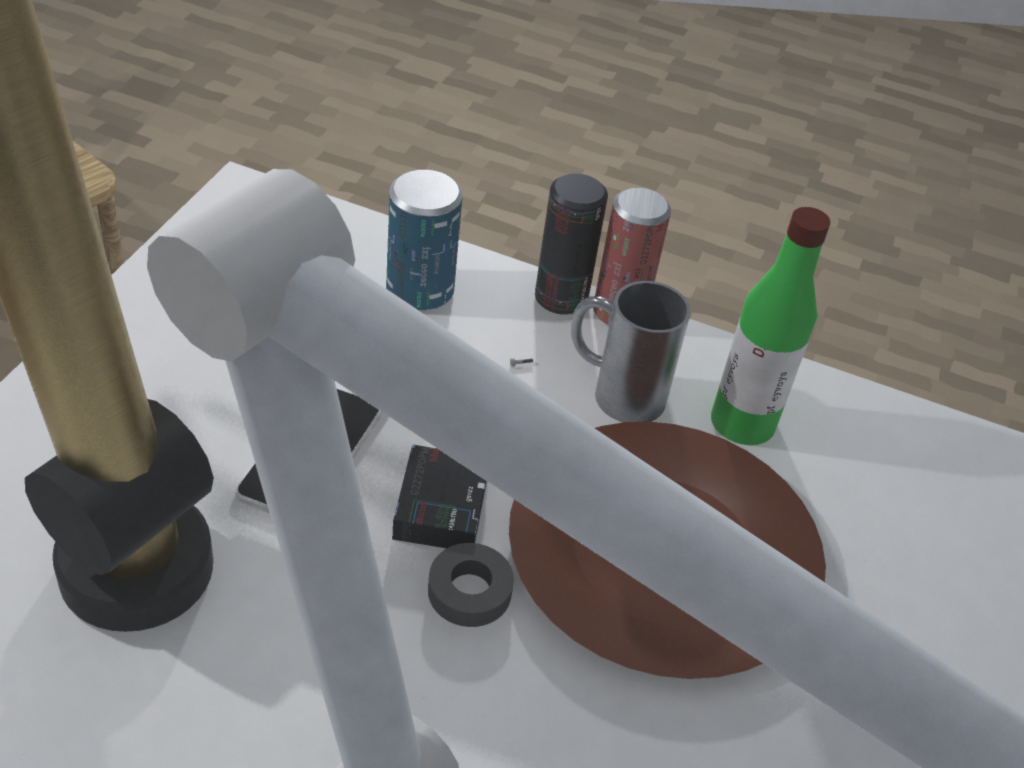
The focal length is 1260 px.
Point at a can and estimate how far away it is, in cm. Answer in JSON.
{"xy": [632, 242], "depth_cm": 113.0}
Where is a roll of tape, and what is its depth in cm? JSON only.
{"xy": [464, 603], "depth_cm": 94.8}
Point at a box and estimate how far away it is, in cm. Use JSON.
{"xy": [438, 500], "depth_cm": 100.6}
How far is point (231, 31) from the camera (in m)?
3.197
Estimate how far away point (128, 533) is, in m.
0.850
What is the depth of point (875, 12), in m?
3.585
